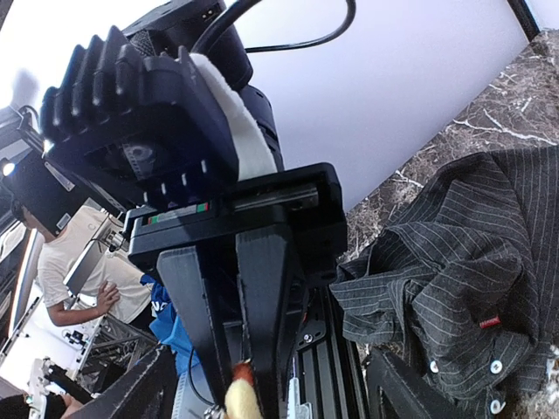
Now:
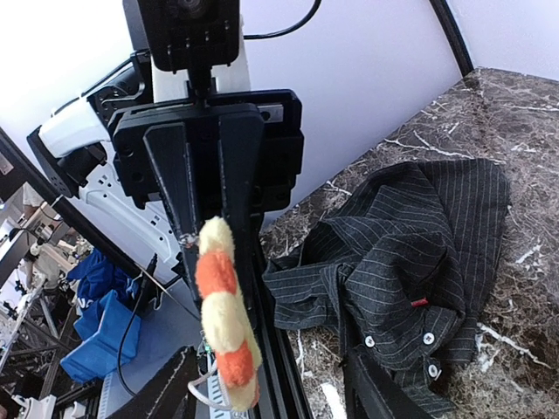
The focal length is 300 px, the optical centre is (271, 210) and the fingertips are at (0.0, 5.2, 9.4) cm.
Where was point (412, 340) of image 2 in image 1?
[478, 369]
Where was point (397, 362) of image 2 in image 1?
[461, 393]
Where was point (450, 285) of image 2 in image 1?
[524, 304]
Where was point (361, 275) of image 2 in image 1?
[427, 300]
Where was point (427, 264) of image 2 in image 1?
[499, 289]
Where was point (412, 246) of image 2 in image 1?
[483, 274]
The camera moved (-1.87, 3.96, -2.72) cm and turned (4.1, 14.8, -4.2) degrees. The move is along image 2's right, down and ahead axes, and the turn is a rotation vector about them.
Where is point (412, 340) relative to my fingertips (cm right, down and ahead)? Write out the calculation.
Match in image 1: (478, 369)
Lens distortion: too large to triangulate
Estimated depth ≈ 24.3 cm
Right of the camera ≈ 13.3 cm
Down from the camera ≈ 12.3 cm
From the fingertips = (right, down, depth) − fingertips = (13.3, 12.3, 24.3) − (0.0, 5.2, 9.4) = (13.3, 7.1, 14.9) cm
Between the fingers? no
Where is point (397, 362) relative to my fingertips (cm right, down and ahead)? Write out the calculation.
Match in image 1: (461, 393)
Lens distortion: too large to triangulate
Estimated depth ≈ 23.8 cm
Right of the camera ≈ 11.8 cm
Down from the camera ≈ 14.3 cm
From the fingertips = (right, down, depth) − fingertips = (11.8, 14.3, 23.8) − (0.0, 5.2, 9.4) = (11.8, 9.1, 14.4) cm
Between the fingers? no
